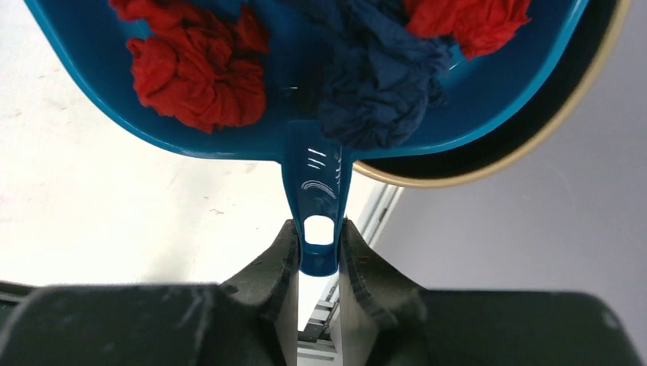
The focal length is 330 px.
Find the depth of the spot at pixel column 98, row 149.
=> 38.7 centimeters
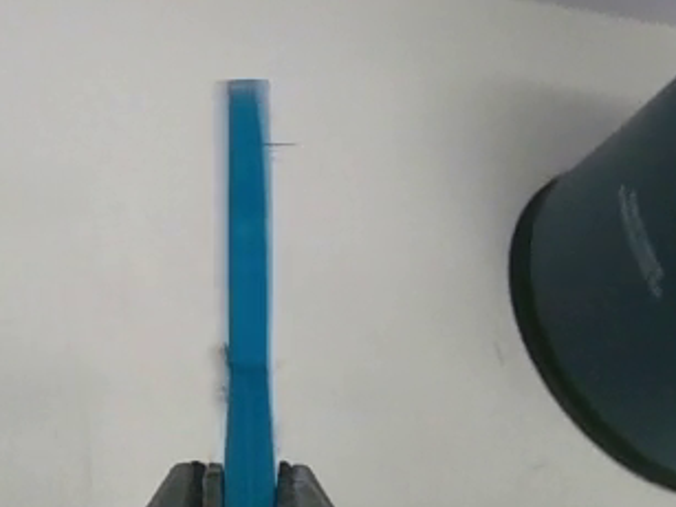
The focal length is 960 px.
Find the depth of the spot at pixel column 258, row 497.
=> 11.5 centimeters
